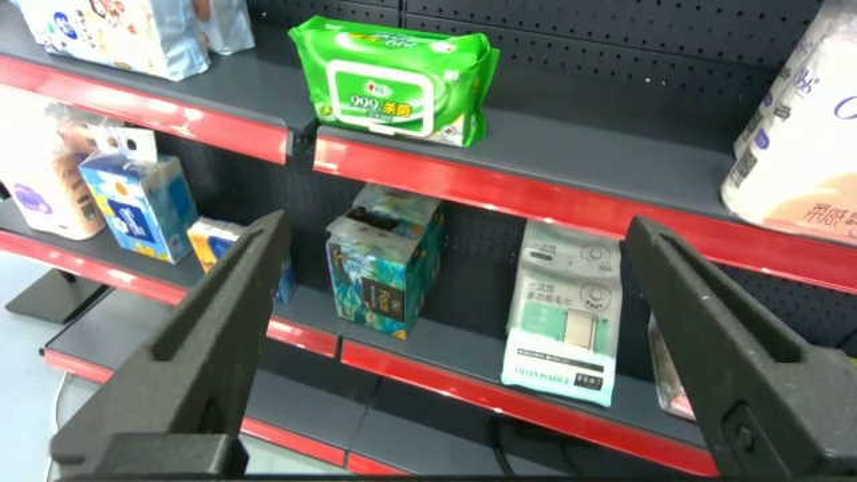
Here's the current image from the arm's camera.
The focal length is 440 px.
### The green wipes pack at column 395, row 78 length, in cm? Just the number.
18.8

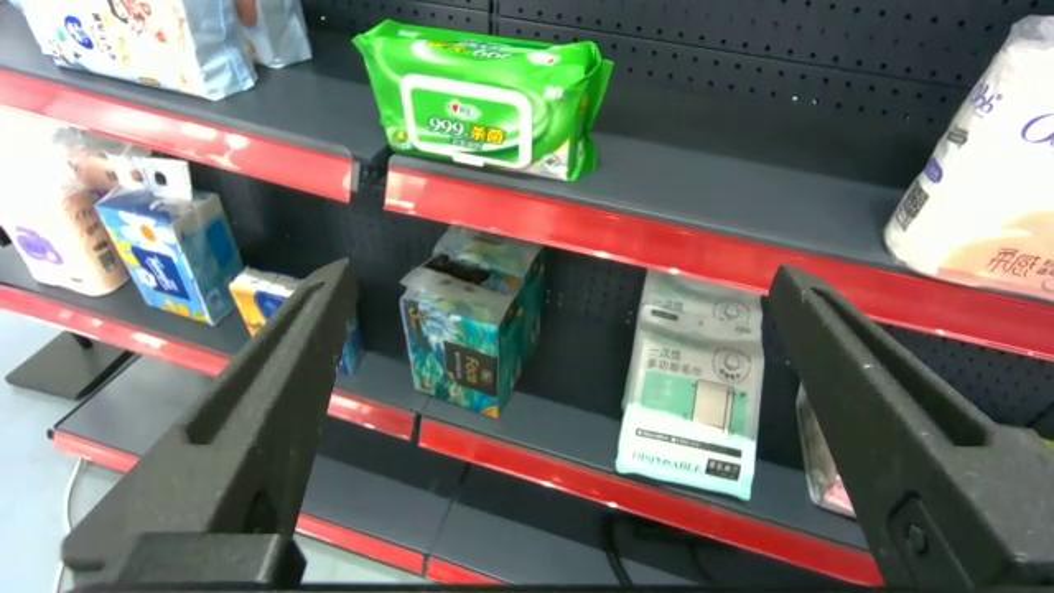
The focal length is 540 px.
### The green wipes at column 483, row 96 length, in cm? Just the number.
18.9

